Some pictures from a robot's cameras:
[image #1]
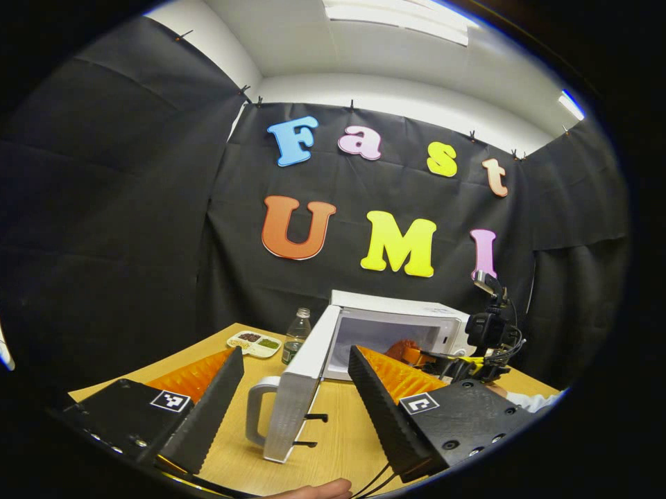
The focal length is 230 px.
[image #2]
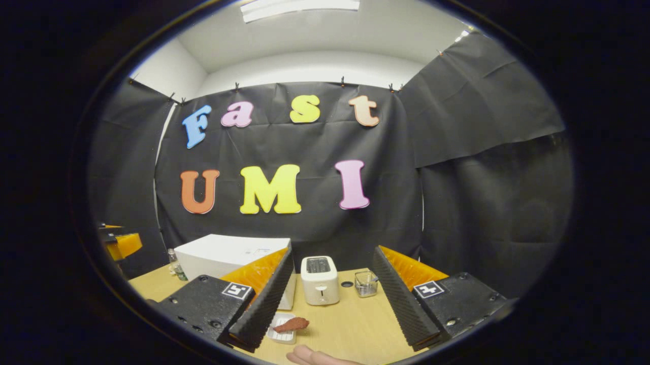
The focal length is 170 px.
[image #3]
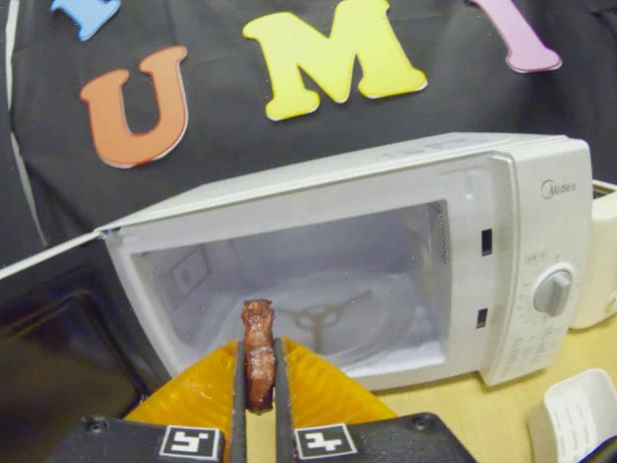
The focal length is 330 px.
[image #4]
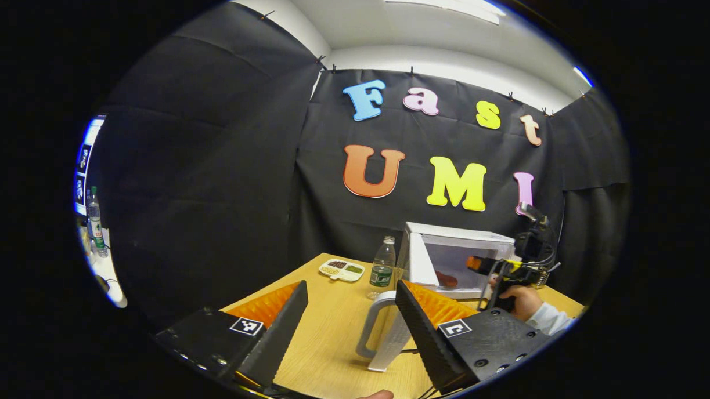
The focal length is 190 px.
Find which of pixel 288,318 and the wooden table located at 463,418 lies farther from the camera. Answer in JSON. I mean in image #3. {"estimate": "pixel 288,318"}
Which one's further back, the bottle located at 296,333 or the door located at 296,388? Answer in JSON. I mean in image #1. {"estimate": "bottle"}
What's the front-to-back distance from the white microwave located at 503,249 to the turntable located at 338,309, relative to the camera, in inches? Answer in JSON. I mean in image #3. {"estimate_in": 8.6}
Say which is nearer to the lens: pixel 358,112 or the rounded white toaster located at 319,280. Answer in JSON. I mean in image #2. {"estimate": "rounded white toaster located at 319,280"}
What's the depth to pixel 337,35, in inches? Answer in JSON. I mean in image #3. {"estimate_in": 22.4}
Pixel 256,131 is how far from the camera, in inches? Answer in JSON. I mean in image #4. {"estimate_in": 26.4}
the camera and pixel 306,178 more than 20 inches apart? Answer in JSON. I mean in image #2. {"estimate": true}
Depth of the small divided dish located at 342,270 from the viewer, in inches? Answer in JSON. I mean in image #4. {"estimate_in": 23.1}
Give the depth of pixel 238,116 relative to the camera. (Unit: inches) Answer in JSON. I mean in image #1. {"estimate_in": 35.5}
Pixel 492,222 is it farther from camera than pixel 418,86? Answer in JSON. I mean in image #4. {"estimate": false}
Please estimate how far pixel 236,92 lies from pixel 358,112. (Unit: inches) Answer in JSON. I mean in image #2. {"estimate_in": 36.7}
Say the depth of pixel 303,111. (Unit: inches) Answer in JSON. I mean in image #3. {"estimate_in": 24.2}
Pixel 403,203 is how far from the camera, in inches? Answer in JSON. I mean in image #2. {"estimate_in": 35.0}
